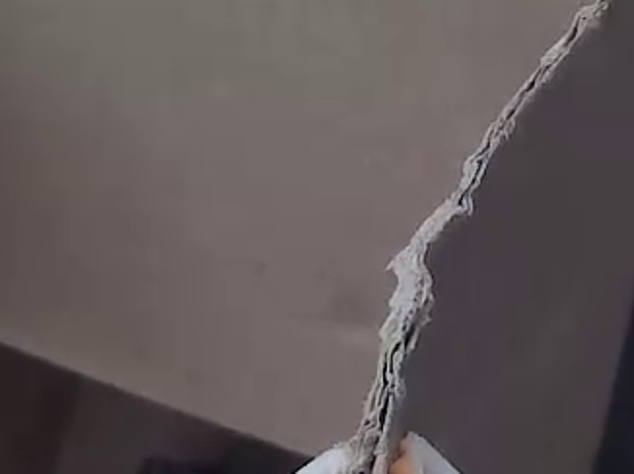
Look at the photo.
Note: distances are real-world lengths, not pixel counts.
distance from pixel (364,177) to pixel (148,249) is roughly 5.1 cm
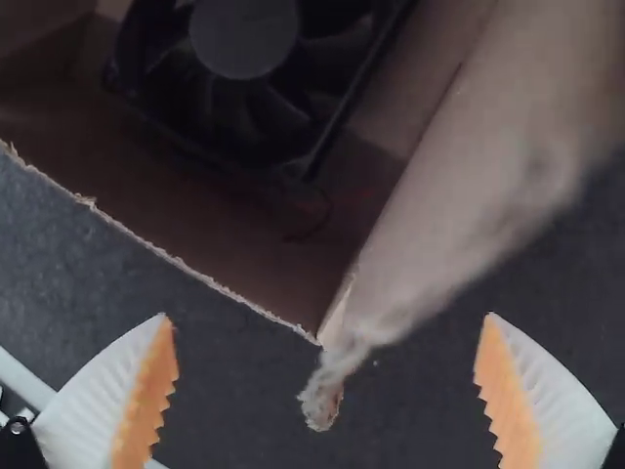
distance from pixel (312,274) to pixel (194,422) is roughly 14.1 cm
